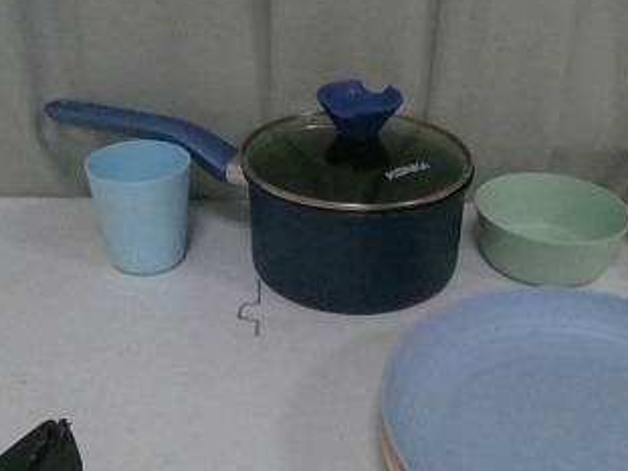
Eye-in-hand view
**Question:** depth of point (x=303, y=346)
A rough figure will do.
**Answer:** approx. 0.53 m

**Question:** Point (x=521, y=77) — depth? A rough figure will do.
**Answer:** approx. 0.64 m

**Question:** I want the one farther from the camera, point (x=21, y=352) or point (x=431, y=124).
**Answer:** point (x=431, y=124)

**Question:** How far is point (x=309, y=11) from where the picture was taken? A rough figure will do.
**Answer:** approx. 0.61 m

**Question:** Next, the distance between point (x=21, y=352) and point (x=521, y=77). A rough figure will do.
**Answer:** approx. 0.43 m

**Question:** Please report the distance between the lens and point (x=150, y=320). A rough figure will do.
**Answer:** approx. 0.56 m

